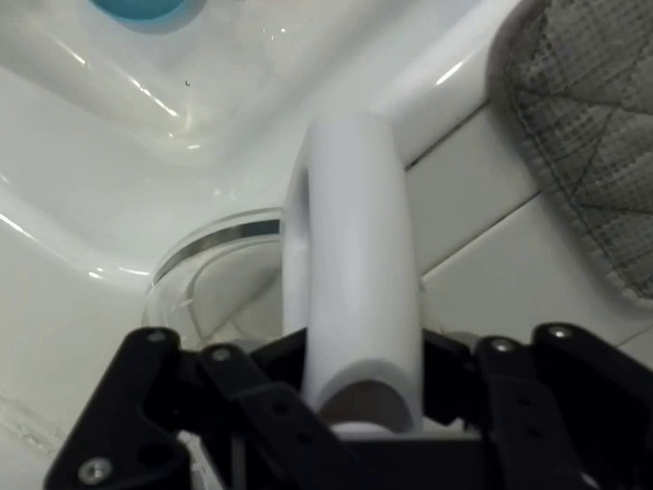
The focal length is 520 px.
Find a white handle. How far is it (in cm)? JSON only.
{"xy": [360, 261], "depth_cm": 13.9}
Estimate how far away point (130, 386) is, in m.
0.109
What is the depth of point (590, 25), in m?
0.214
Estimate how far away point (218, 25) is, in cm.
40.6
